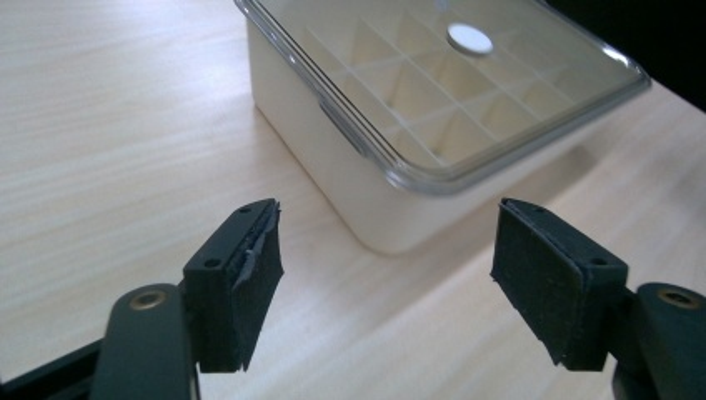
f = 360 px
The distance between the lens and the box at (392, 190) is 0.18 m.
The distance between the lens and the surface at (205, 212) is 0.23 m.
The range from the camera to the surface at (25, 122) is 0.24 m.
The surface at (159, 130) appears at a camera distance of 0.26 m.
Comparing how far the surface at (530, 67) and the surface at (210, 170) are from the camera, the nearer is the surface at (210, 170).
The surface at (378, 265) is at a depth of 0.23 m.
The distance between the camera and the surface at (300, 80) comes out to 0.21 m.
